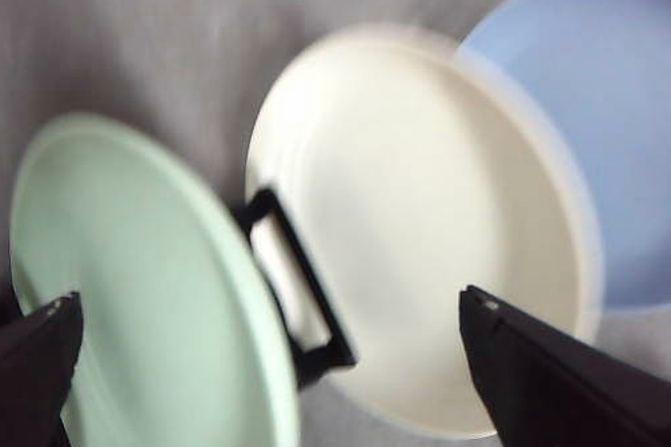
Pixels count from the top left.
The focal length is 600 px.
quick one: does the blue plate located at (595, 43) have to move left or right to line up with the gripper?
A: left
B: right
A
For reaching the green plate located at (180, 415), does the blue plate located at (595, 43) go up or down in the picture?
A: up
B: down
B
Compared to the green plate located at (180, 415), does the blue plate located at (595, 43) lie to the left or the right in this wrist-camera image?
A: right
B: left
A
